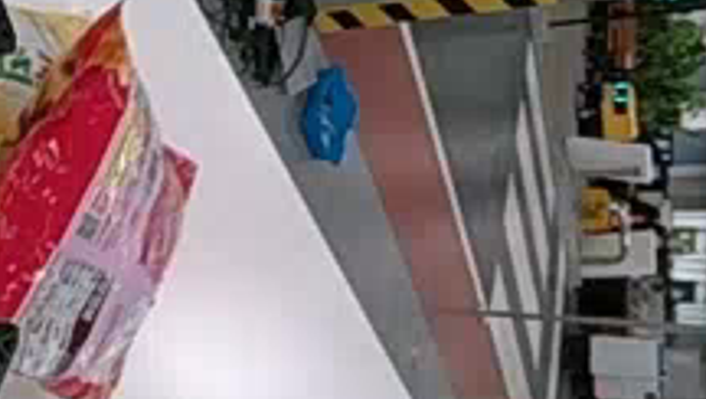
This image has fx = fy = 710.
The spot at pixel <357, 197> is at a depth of 292 centimetres.
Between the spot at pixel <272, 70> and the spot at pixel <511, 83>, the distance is 455 centimetres.
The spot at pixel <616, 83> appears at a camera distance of 1024 centimetres.
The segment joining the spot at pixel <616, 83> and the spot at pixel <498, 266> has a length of 553 centimetres.
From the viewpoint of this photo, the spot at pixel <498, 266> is 575 centimetres away.
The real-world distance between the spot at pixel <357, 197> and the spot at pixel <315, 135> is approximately 55 centimetres.
